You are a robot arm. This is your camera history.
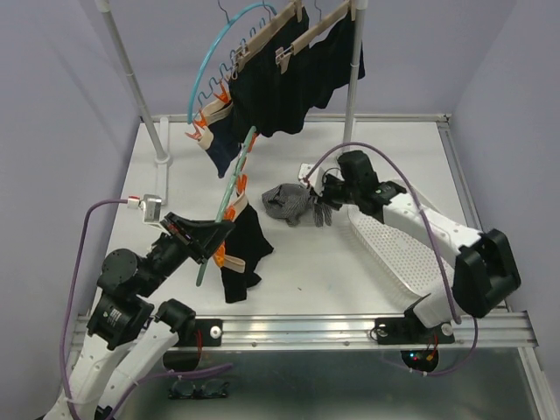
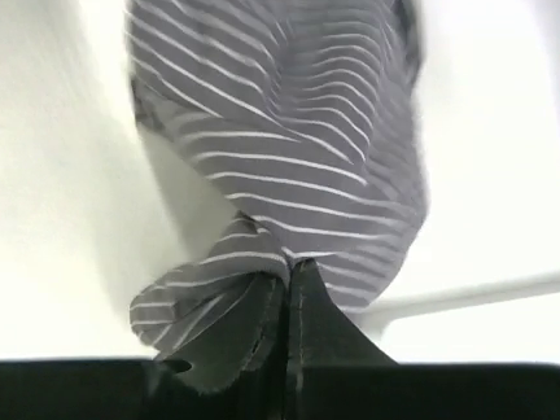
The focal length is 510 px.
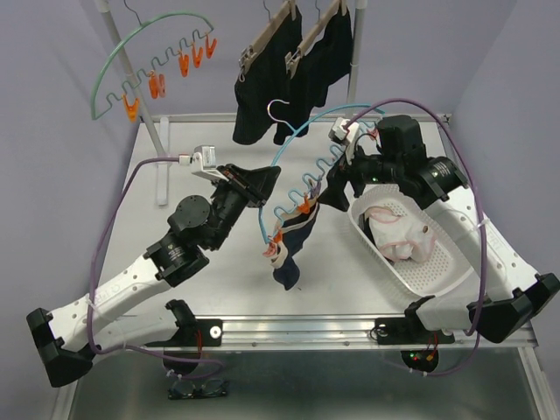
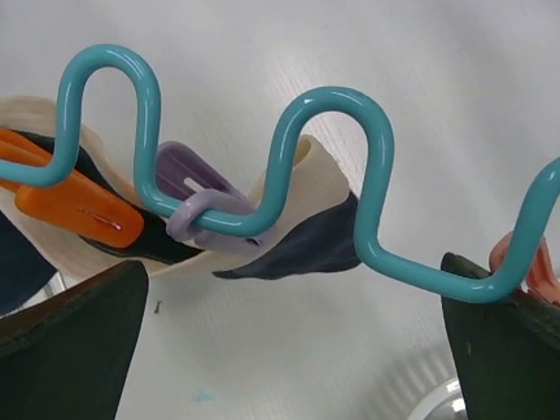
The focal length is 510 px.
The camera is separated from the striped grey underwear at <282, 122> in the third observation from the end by 0.179 m.
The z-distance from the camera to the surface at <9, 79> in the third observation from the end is 0.212 m.
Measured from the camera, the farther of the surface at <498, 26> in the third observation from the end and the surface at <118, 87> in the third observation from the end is the surface at <498, 26> in the third observation from the end.
